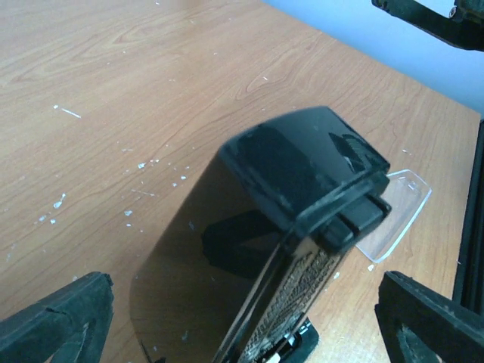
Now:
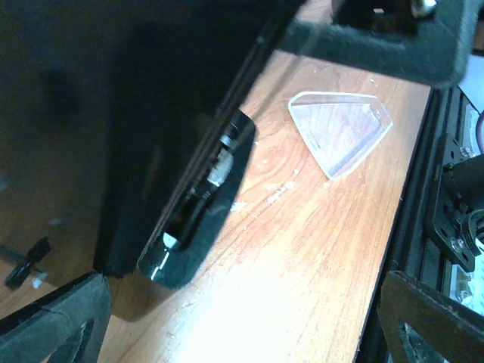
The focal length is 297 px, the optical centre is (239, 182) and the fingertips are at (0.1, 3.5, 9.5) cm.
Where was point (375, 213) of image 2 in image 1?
[429, 284]
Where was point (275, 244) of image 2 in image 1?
[330, 332]
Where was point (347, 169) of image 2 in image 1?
[390, 247]
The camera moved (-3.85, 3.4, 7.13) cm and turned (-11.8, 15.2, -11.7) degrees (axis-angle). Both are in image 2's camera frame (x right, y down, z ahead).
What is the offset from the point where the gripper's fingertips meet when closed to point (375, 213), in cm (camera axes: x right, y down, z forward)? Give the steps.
Same point in image 1: (429, 284)
Lens distortion: small
With the camera's turn undone = (429, 284) rotated by (11.8, -15.2, 11.7) degrees = (312, 235)
Disparity in x = 312 - 375 = -63 px
Pixels from centre = 312 - 239 = 73 px
Depth = (focal length * move right - pixels from centre * move ahead) / disparity = (297 * (-3.85) - 73 * 7.13) / (-63) = (-1143.45 - 520.49) / (-63) = -1663.94 / (-63) = 26.4 cm
Right of the camera = (x - centre x) * depth / focal length = (375 - 239) * 26.4 / 297 = 12.1 cm
Down from the camera = (y - centre y) * depth / focal length = (213 - 182) * 26.4 / 297 = 2.8 cm
Offset = (right, down, depth) - fingertips = (12.1, 2.8, 26.4) - (0.1, 3.5, 9.5) = (12.0, -0.7, 16.9) cm
Between the fingers? no
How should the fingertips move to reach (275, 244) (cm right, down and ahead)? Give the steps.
Same point in image 1: (330, 332)
Lens distortion: small
With the camera's turn undone = (330, 332) rotated by (11.8, -15.2, 11.7) degrees = (222, 264)
Disparity in x = 222 - 275 = -53 px
Pixels from centre = 222 - 239 = -17 px
Depth = (focal length * move right - pixels from centre * move ahead) / disparity = (297 * (-3.85) - (-17) * 7.13) / (-53) = (-1143.45 - (-121.21)) / (-53) = -1022.24 / (-53) = 19.3 cm
Right of the camera = (x - centre x) * depth / focal length = (275 - 239) * 19.3 / 297 = 2.3 cm
Down from the camera = (y - centre y) * depth / focal length = (244 - 182) * 19.3 / 297 = 4.0 cm
Offset = (right, down, depth) - fingertips = (2.3, 4.0, 19.3) - (0.1, 3.5, 9.5) = (2.2, 0.5, 9.8) cm
Between the fingers? no
